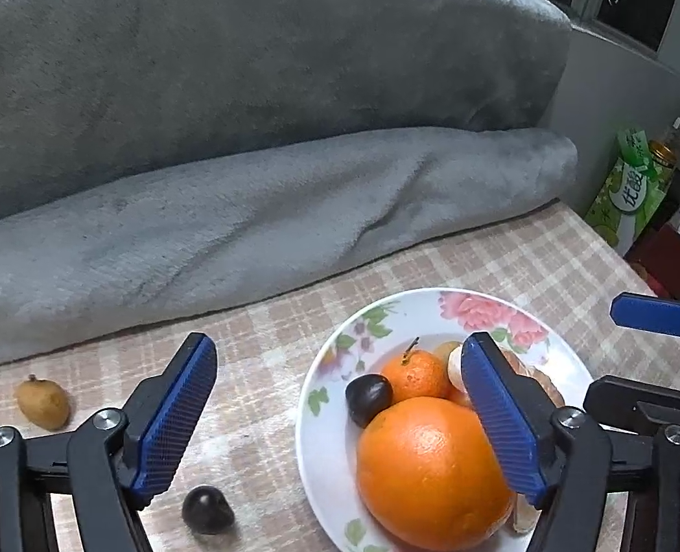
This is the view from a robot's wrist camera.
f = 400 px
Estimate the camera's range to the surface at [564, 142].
13.9 inches.

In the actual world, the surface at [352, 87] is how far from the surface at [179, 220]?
5.5 inches.

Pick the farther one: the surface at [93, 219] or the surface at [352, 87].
The surface at [352, 87].

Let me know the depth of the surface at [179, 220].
8.3 inches.

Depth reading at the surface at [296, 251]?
9.8 inches.

